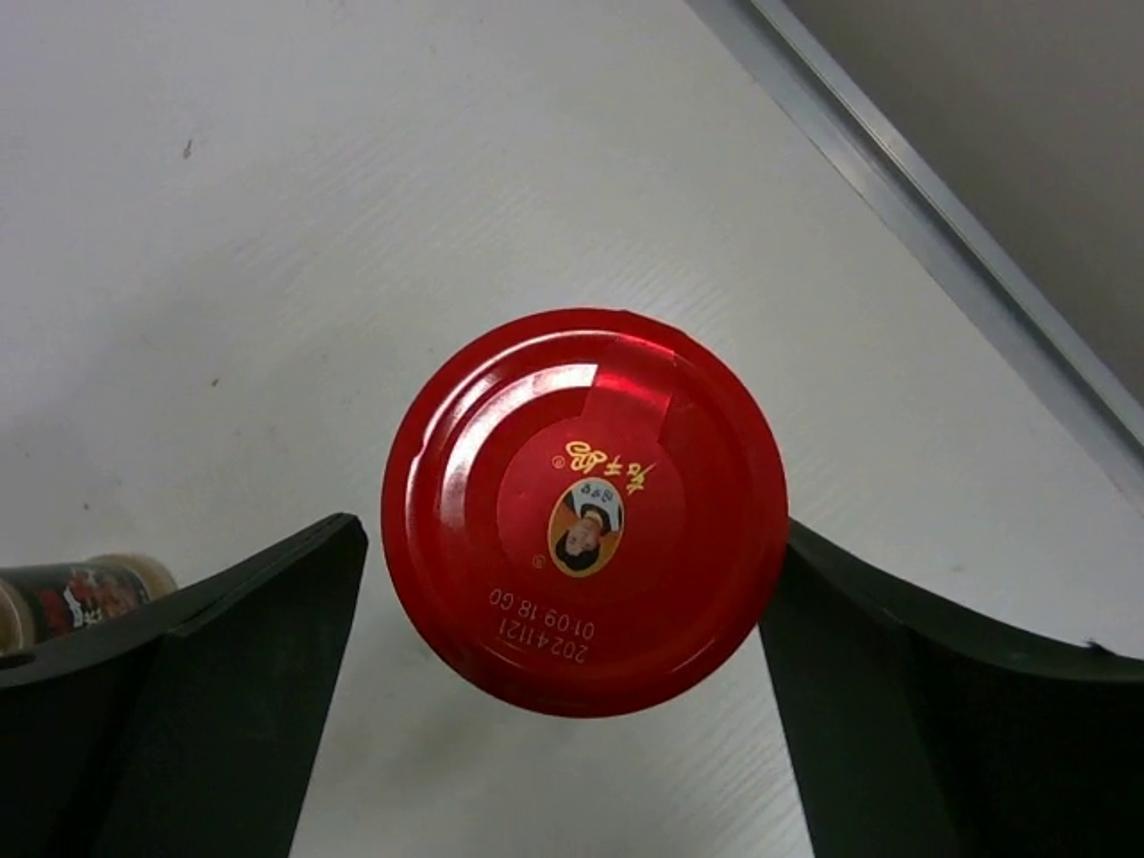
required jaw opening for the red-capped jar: 65 mm
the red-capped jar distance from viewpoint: 112 mm
